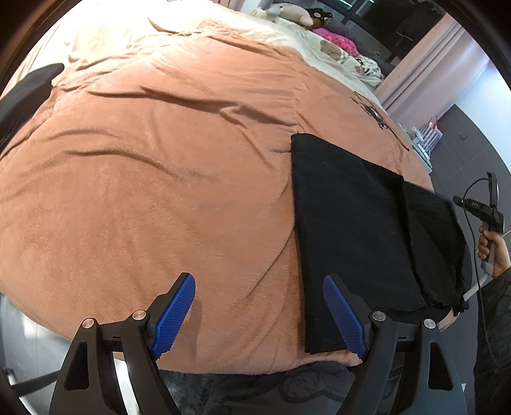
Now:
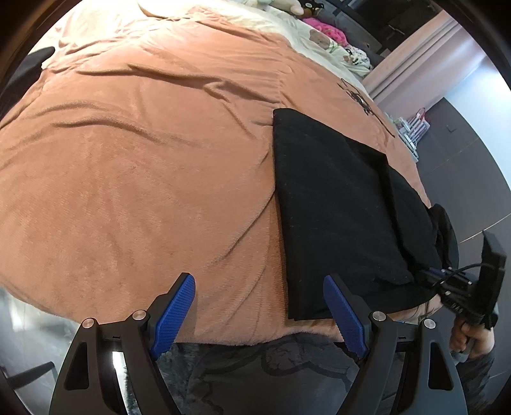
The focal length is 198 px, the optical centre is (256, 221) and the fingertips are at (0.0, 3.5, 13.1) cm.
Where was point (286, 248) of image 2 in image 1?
[304, 284]
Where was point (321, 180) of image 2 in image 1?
[340, 211]
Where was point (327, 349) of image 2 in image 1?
[340, 376]
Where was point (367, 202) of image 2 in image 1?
[383, 229]
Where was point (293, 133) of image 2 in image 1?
[312, 162]
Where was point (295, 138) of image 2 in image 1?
[314, 166]
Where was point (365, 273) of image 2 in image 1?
[380, 303]
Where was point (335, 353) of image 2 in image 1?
[347, 378]
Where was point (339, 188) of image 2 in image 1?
[357, 218]
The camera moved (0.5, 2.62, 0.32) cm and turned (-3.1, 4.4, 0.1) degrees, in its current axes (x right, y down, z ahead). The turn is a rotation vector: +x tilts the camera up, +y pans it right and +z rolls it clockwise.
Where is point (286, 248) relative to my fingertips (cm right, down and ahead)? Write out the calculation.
In image 1: (304, 284)
Lens distortion: too large to triangulate
Depth ≈ 16.8 cm
Right of the camera = (x - centre x) × depth / focal length = (286 - 256) × 16.8 / 198 = 2.5 cm
Down from the camera = (y - centre y) × depth / focal length = (248 - 221) × 16.8 / 198 = 2.3 cm
From the fingertips = (right, down, depth) - fingertips = (2.5, 2.3, 16.8) - (0.0, 3.5, 13.1) = (2.5, -1.2, 3.7) cm
Between the fingers? no
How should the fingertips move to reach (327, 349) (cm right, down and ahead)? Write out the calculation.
In image 1: (340, 376)
Lens distortion: too large to triangulate
Depth ≈ 14.6 cm
Right of the camera ≈ 6.6 cm
Down from the camera ≈ 11.8 cm
From the fingertips = (right, down, depth) - fingertips = (6.6, 11.8, 14.6) - (0.0, 3.5, 13.1) = (6.6, 8.3, 1.5) cm
Between the fingers? no
